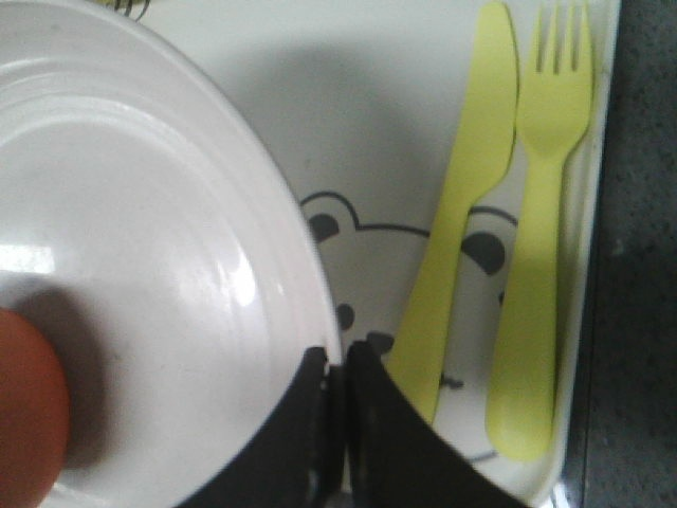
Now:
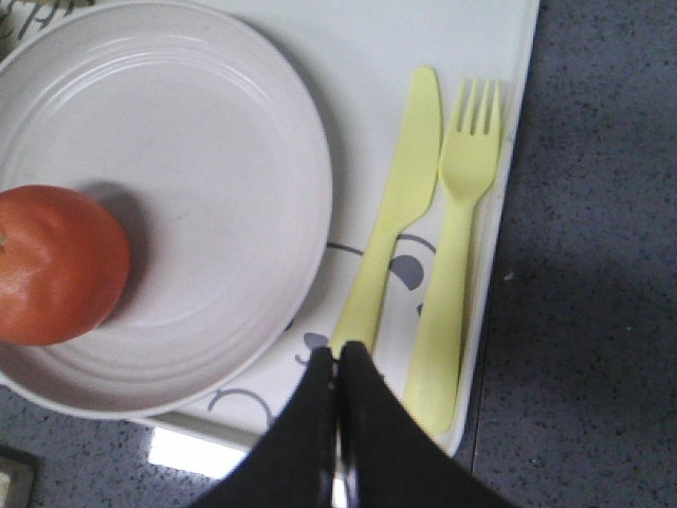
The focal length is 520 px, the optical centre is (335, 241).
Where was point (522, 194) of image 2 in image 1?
[631, 143]
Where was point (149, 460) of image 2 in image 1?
hidden
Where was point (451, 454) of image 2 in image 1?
[550, 482]
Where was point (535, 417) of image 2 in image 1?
[667, 435]
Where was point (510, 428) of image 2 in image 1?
[632, 449]
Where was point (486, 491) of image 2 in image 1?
on the gripper
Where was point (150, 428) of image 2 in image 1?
hidden
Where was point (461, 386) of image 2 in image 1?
[560, 395]
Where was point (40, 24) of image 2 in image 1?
hidden
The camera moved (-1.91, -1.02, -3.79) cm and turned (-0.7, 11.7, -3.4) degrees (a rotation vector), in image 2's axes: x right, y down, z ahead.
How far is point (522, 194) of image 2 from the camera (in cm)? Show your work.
In image 1: (631, 143)
Lens distortion: small
Without the rotation = (631, 143) rotated by (0.7, -11.7, 3.4) degrees = (509, 159)
Disparity in y = 159 - 194 = -35 px
Pixels from centre = 159 - 241 = -82 px
Depth = (focal length * move down - pixels from centre * move ahead) / disparity = (520 * (-1.02) - (-82) * (-3.79)) / (-35) = (-530.4 - 310.78) / (-35) = -841.18 / (-35) = 24.0 cm
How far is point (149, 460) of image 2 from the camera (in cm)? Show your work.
In image 1: hidden, so can't triangulate
Depth by eye ~ 24.8 cm
